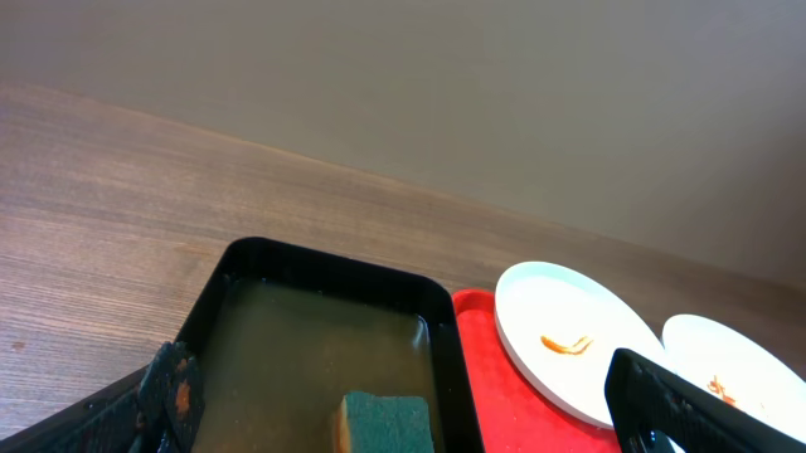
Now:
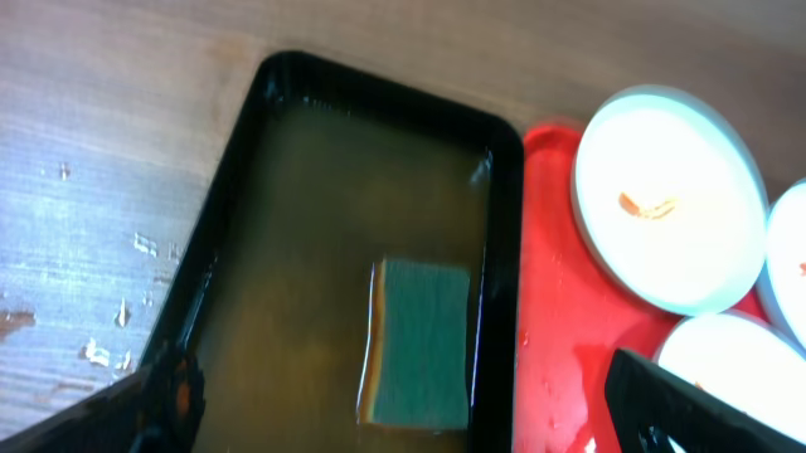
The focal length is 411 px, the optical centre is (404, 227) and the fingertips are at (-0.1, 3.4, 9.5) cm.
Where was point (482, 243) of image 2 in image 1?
[432, 388]
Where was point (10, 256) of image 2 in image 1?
out of view
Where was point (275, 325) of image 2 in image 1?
out of view
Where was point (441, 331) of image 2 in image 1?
out of view
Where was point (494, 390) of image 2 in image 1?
out of view
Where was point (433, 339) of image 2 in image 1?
out of view
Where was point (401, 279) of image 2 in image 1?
[362, 409]
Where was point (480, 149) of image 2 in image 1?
[413, 314]
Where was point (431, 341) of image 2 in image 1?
out of view
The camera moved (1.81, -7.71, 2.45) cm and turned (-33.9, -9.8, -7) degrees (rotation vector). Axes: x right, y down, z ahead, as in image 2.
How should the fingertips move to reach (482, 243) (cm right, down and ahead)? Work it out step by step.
In image 1: (432, 388)
Lens distortion: small
Corrected for the turn = (432, 388) rotated by (33.9, 9.8, 7) degrees = (498, 143)
Parallax in y = 143 - 243 = -100 px
Pixels from centre = 143 - 227 = -84 px
Depth = (focal length * move down - pixels from centre * move ahead) / parallax = (411 * (-7.71) - (-84) * 2.45) / (-100) = (-3168.81 - (-205.8)) / (-100) = -2963.01 / (-100) = 29.6 cm
Right of the camera = (x - centre x) * depth / focal length = (482 - 404) * 29.6 / 411 = 5.6 cm
Down from the camera = (y - centre y) * depth / focal length = (243 - 227) * 29.6 / 411 = 1.2 cm
Offset = (right, down, depth) - fingertips = (5.6, 1.2, 29.6) - (-0.1, 3.4, 9.5) = (5.7, -2.2, 20.1) cm
Would the fingertips close on that exact spot? no
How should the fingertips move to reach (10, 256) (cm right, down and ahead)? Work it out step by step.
In image 1: out of view, so can't triangulate
Estimated depth ≈ 21.4 cm
Right of the camera ≈ -20.8 cm
Down from the camera ≈ 1.5 cm
Offset = (right, down, depth) - fingertips = (-20.8, 1.5, 21.4) - (-0.1, 3.4, 9.5) = (-20.7, -1.9, 11.9) cm
Would the fingertips close on that exact spot? no
